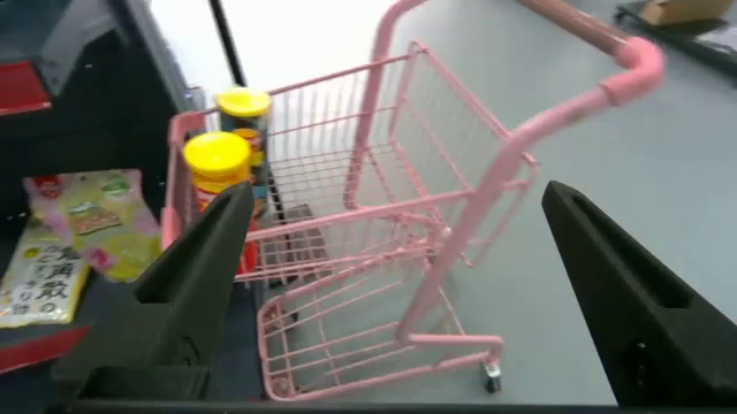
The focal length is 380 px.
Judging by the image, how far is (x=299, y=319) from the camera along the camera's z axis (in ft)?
3.630

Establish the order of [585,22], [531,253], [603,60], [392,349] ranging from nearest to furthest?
[585,22] < [392,349] < [531,253] < [603,60]

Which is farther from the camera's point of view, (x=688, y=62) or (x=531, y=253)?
(x=688, y=62)

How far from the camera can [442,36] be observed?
258.2cm

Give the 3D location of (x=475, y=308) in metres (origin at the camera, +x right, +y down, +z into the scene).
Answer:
(0.348, 0.317, 1.199)

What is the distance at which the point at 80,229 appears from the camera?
0.600 metres

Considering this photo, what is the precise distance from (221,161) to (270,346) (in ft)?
2.488

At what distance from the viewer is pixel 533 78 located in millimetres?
2214

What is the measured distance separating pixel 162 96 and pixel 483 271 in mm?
1047

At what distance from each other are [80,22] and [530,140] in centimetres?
52.3

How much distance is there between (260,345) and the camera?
984mm

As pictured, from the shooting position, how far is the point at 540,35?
255.8cm

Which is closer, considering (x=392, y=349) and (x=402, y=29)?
(x=392, y=349)

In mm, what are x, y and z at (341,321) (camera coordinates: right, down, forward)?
(-67, 330, 1111)

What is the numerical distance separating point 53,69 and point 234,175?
190 mm

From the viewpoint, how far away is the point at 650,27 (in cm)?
231.4

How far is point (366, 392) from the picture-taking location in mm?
1004
